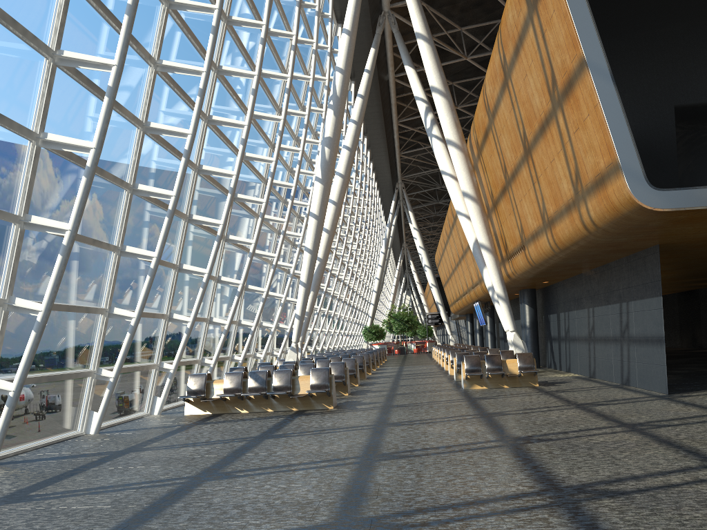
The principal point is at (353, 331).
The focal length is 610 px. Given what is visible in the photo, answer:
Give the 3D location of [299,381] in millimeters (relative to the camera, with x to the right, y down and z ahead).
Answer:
(-1154, 1098, 13123)

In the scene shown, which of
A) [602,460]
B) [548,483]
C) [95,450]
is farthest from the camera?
[95,450]

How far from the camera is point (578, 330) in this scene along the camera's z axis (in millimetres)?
18528

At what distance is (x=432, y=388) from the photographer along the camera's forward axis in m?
16.5

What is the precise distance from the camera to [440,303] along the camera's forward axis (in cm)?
5235

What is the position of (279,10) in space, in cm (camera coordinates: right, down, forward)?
(-208, -898, 1702)

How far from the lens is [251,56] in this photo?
15.6 m

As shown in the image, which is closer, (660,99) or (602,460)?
(602,460)

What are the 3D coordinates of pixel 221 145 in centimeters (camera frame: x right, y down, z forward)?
(-321, -450, 1478)

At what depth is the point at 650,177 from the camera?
14433 mm

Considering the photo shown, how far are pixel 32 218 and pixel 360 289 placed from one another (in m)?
37.8

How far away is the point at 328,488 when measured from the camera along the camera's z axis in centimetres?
590

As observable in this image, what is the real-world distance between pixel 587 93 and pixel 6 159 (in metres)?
8.14

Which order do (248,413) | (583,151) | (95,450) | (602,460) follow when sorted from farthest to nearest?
1. (248,413)
2. (583,151)
3. (95,450)
4. (602,460)

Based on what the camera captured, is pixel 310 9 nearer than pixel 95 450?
No

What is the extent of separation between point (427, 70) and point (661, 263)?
29.4 feet

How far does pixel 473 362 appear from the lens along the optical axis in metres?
15.9

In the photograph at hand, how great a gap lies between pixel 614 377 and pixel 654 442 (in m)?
8.65

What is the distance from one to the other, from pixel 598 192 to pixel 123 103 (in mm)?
7953

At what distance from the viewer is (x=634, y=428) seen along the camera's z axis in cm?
843

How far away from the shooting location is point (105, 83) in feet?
31.2

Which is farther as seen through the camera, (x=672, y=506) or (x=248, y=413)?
(x=248, y=413)

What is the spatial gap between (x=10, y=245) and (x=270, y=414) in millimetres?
5940
